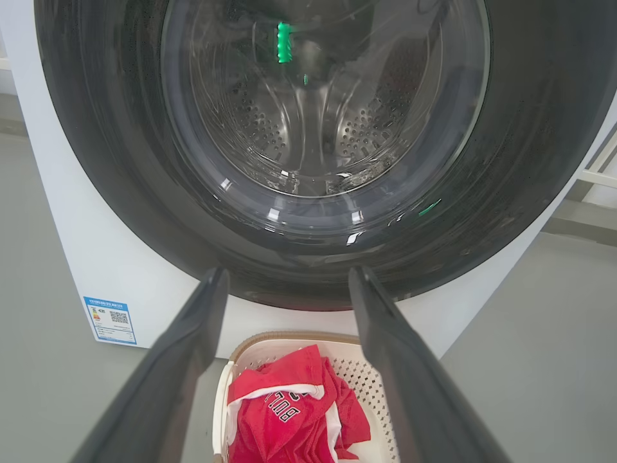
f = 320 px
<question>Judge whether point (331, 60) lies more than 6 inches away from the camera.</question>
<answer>Yes</answer>
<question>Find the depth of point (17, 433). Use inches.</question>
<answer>The depth is 16.9 inches.</answer>
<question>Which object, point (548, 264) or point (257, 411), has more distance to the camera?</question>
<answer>It's point (548, 264).</answer>
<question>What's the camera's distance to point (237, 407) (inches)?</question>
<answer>The camera is 16.2 inches from point (237, 407).</answer>
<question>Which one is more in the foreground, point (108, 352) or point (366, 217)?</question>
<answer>That's point (366, 217).</answer>
